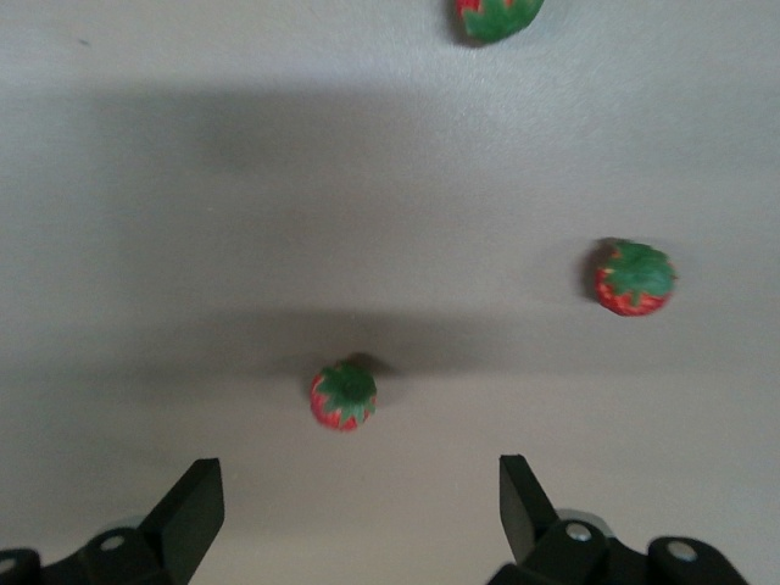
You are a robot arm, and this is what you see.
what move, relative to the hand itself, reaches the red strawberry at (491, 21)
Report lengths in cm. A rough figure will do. 5 to the right, then 15 up, then 2 forward
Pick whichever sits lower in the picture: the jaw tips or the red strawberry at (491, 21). the jaw tips
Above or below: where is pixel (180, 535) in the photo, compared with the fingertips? below
